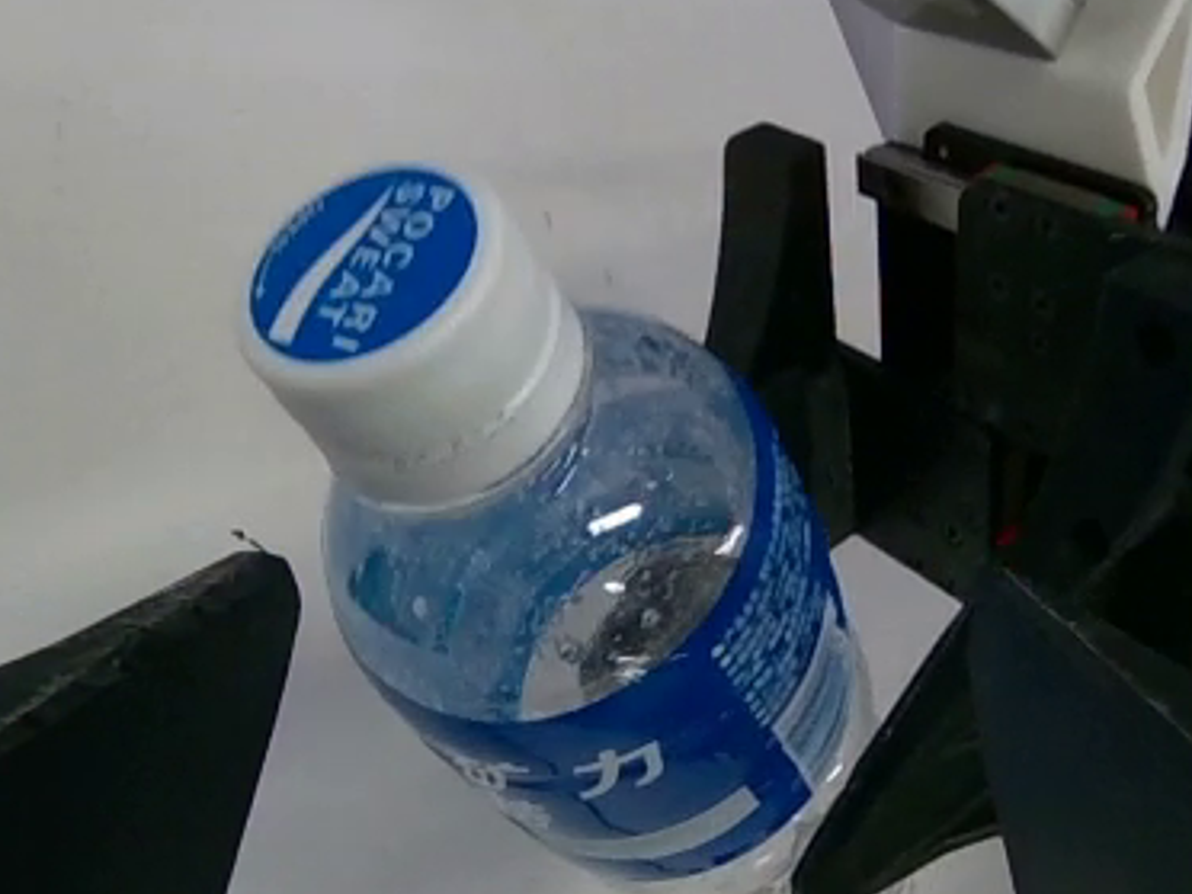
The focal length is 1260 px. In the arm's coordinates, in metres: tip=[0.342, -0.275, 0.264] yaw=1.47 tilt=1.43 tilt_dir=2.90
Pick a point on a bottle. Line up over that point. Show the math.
Bottle: pixel (578, 636)
Where the gripper would land: (624, 594)
Offset right in the picture ~ -0.003 m
Offset up in the picture ~ -0.004 m
Picture right, in the arm's axes = (cos(yaw), sin(yaw)) = (cos(1.47), sin(1.47)) = (0.101, 0.995)
Picture up, in the arm's axes = (-sin(yaw), cos(yaw)) = (-0.995, 0.101)
Move = offset right * picture right + offset up * picture up = -0.003 * (0.101, 0.995) + (-0.004) * (-0.995, 0.101) = (0.004, -0.003) m
Target = tip + move = (0.342, -0.275) + (0.004, -0.003) = (0.346, -0.278) m
Length of the move = sqrt(0.004**2 + (-0.003)**2) = 0.005 m
Lined up before moving (within 0.02 m)? 0.005 < 0.02, so yes
